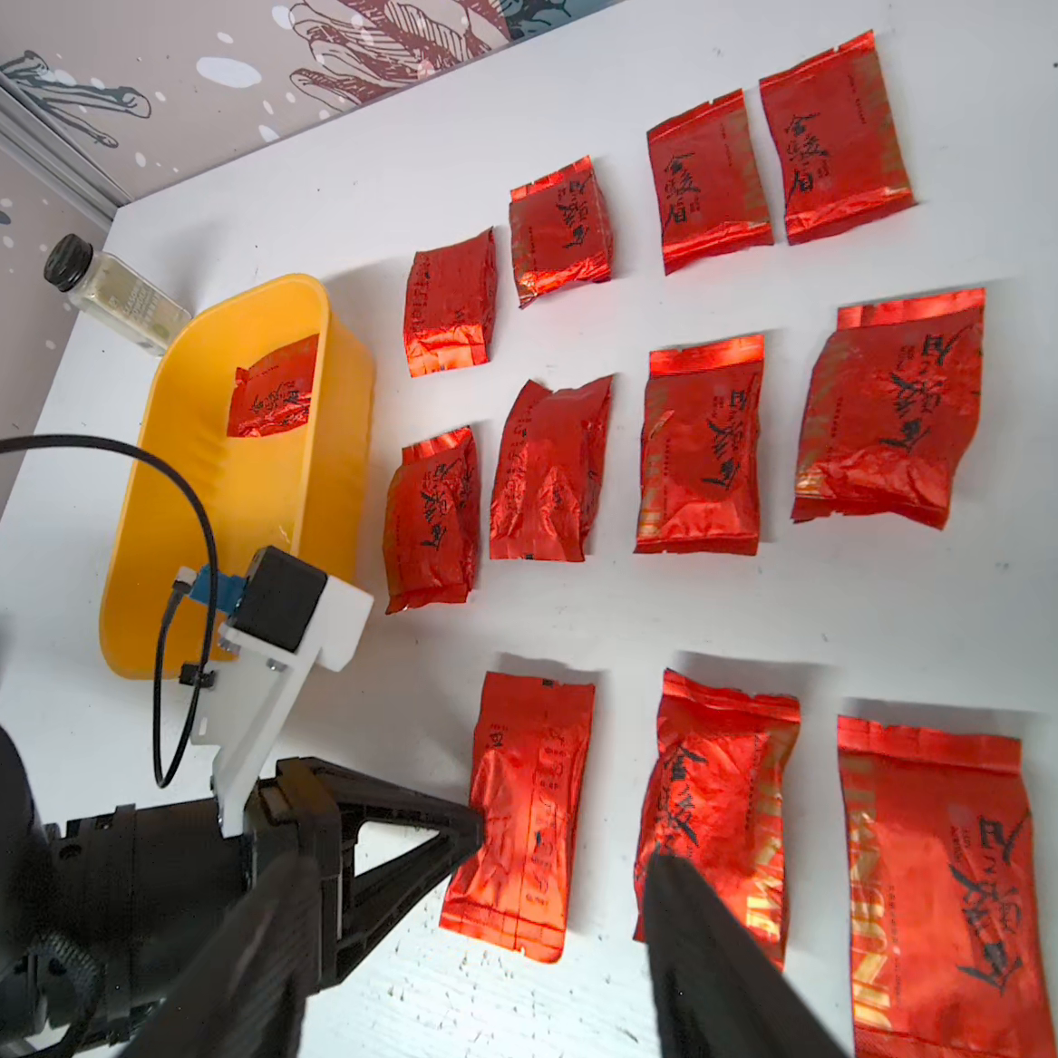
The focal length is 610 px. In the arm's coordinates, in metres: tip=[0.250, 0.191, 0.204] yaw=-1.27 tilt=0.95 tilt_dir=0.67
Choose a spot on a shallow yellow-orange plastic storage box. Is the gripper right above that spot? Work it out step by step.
Shallow yellow-orange plastic storage box: at (250, 492)
Spot straight below the gripper: (686, 841)
Offset right in the picture ≈ -0.282 m
Offset up in the picture ≈ 0.210 m
Picture right, in the arm's axes = (cos(yaw), sin(yaw)) = (cos(-1.27), sin(-1.27)) = (0.296, -0.955)
Picture up, in the arm's axes = (-sin(yaw), cos(yaw)) = (0.955, 0.296)
Move = offset right · picture right + offset up · picture up = -0.282 · (0.296, -0.955) + 0.210 · (0.955, 0.296) = (0.117, 0.331) m
Goal = tip + move = (0.250, 0.191) + (0.117, 0.331) = (0.367, 0.522) m
Length of the move = √(0.117² + 0.331²) = 0.351 m
Lined up (within 0.02 m)? 0.351 ≥ 0.02, so no
